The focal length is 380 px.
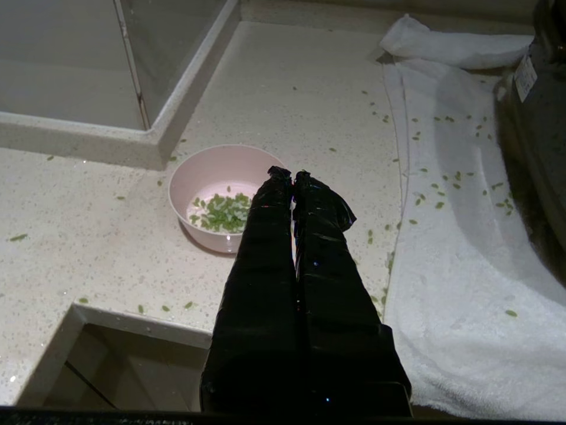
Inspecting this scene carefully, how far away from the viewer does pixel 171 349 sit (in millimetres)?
383

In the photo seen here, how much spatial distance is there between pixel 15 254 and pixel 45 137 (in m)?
0.144

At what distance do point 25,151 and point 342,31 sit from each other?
0.530 m

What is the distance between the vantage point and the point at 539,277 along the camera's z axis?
1.220 ft

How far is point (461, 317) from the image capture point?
34.0 cm

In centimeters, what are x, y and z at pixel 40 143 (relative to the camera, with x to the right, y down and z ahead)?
(-27.7, -7.9, 42.3)

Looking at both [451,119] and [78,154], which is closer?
[78,154]

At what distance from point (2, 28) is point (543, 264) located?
0.551 m

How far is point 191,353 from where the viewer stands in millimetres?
381

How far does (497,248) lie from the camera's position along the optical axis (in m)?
0.390

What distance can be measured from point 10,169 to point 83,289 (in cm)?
19.5

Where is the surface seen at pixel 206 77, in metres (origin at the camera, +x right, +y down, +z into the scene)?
(-0.108, -0.189, 0.540)

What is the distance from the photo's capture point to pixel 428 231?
399mm

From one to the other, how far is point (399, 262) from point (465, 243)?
73 millimetres

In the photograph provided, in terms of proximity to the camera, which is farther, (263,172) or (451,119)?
(451,119)

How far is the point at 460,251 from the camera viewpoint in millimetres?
384

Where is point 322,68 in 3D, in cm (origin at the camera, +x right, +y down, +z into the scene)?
(5.8, -21.8, 59.9)

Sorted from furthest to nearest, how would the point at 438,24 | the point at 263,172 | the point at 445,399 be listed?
the point at 438,24 → the point at 263,172 → the point at 445,399

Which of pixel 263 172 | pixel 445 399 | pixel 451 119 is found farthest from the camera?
pixel 451 119

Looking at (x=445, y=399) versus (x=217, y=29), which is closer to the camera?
(x=445, y=399)

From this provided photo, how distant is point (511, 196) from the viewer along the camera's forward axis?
1.435 feet

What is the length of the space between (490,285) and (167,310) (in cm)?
28.6

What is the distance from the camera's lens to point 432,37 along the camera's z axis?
0.604 metres
